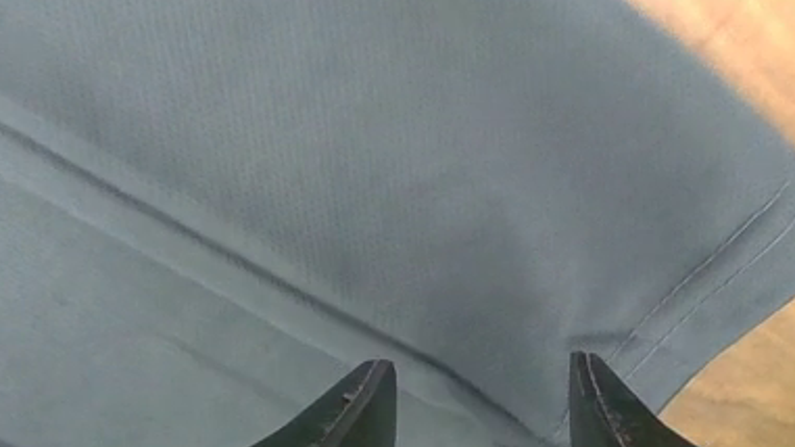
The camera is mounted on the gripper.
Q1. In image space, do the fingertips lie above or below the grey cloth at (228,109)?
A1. Below

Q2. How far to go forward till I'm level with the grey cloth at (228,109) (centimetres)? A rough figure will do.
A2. Around 5 cm

